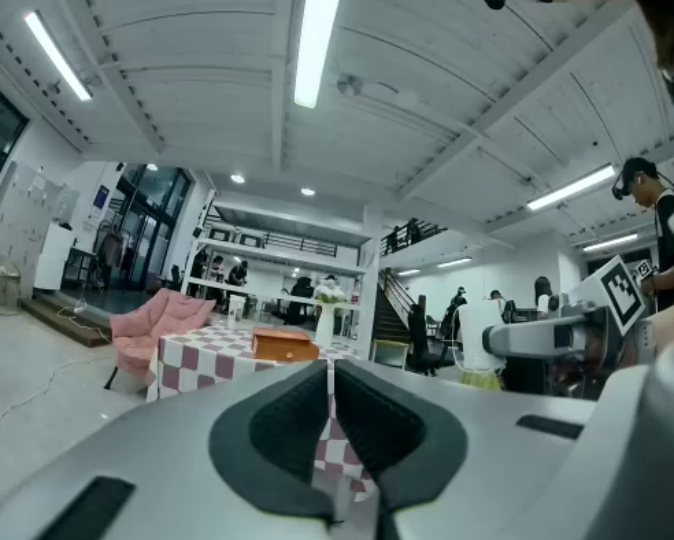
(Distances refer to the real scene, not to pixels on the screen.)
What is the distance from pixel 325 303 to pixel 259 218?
5.345 ft

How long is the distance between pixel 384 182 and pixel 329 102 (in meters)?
1.58

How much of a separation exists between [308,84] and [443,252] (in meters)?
5.81

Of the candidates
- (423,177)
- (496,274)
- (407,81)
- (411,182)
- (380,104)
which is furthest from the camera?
(496,274)

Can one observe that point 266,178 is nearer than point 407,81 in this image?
No

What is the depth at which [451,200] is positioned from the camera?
10.386 feet

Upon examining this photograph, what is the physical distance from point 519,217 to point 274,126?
4088 millimetres

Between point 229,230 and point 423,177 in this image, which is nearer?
point 229,230

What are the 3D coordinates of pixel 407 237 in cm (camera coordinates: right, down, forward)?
(232.4, -104.9, 658.2)

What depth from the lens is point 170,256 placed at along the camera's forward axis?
19.485 feet

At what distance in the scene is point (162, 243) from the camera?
567.0 cm

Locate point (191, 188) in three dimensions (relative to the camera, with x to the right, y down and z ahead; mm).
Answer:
(-5487, -3045, 6451)

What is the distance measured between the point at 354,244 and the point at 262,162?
1821mm

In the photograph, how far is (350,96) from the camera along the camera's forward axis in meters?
1.64

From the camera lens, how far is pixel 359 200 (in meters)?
3.17

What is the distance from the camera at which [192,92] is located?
4.951 ft

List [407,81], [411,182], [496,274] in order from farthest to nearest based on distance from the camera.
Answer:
[496,274], [411,182], [407,81]

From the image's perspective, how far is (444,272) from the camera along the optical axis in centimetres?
624.3

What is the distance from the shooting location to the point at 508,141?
1.67 m

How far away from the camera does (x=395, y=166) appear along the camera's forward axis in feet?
8.57

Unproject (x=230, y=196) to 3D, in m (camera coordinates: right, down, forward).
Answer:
(-3.962, -2.729, 6.921)

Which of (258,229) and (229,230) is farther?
(258,229)

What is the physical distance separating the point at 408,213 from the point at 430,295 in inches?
171.22
